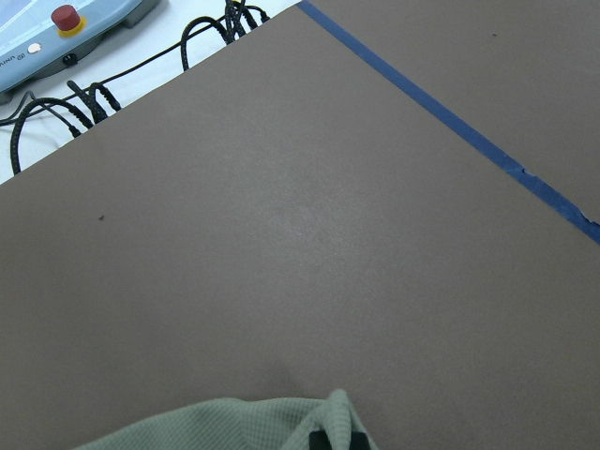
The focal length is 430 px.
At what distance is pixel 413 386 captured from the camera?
20.5cm

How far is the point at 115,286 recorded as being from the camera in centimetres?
25.5

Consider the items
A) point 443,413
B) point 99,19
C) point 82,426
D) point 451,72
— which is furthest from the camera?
point 99,19

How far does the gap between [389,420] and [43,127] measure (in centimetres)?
47.3

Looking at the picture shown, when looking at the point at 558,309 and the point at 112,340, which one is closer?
the point at 558,309

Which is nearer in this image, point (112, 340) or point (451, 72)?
point (112, 340)

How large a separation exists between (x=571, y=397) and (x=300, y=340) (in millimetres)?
126

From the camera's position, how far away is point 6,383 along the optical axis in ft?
0.78

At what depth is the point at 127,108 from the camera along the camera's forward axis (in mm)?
327

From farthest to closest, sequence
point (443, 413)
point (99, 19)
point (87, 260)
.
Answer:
point (99, 19) > point (87, 260) > point (443, 413)

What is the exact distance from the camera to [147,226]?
0.27 metres

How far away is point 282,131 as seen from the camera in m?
0.29

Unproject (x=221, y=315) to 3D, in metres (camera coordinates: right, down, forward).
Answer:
(-0.043, 0.050, 0.236)

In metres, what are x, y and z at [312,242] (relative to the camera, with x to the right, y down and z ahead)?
(0.007, 0.011, 0.249)

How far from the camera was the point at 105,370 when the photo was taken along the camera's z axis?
23.1cm

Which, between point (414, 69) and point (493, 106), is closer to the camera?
point (493, 106)

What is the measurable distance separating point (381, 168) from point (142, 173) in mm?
159

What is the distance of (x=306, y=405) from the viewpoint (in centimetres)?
19.6

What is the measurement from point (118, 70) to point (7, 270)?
0.31 meters

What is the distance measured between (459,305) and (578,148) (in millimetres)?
122

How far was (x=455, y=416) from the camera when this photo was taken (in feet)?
0.64

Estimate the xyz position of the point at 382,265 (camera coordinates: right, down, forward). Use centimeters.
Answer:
(4.4, 2.3, 23.6)

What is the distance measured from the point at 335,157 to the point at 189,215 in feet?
0.32
